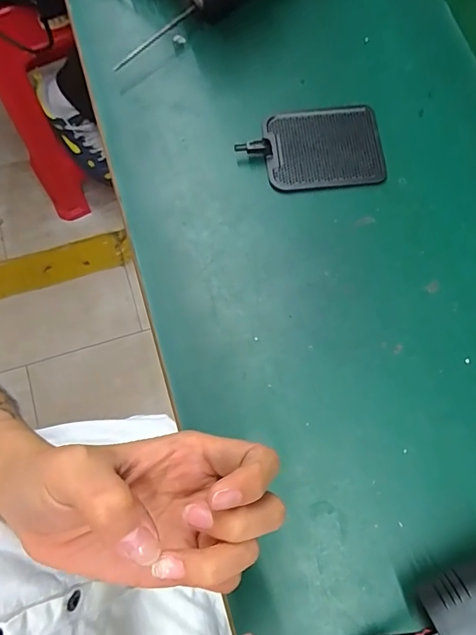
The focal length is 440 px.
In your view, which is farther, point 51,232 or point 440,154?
point 51,232

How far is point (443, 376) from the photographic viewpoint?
31.6 centimetres

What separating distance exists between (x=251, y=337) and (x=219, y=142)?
0.179 metres

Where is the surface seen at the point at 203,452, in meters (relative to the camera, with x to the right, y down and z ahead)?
(-0.015, 0.061, 0.194)

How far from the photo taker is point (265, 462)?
0.177 meters

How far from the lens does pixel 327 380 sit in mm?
321

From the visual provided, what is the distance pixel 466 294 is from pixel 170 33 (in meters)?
0.350

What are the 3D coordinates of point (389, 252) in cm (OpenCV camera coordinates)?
(12.4, -5.1, 36.0)

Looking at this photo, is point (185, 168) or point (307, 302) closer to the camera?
point (307, 302)

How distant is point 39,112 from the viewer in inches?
43.14

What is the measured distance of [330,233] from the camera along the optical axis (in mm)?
370

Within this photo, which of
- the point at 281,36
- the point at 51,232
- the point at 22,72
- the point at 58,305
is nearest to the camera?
the point at 281,36

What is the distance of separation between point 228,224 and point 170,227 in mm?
47

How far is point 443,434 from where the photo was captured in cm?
29.9

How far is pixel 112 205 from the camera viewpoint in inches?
51.70

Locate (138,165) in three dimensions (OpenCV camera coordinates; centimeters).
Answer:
(-8.3, -12.7, 40.8)

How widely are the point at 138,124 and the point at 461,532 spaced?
0.418 m

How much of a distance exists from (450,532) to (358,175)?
28.7 cm

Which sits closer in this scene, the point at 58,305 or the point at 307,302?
the point at 307,302

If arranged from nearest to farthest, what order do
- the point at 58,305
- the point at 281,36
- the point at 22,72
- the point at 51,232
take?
the point at 281,36 < the point at 22,72 < the point at 58,305 < the point at 51,232

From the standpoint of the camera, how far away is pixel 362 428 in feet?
0.998

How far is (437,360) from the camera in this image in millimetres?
322

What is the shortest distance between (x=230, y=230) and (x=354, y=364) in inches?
5.83
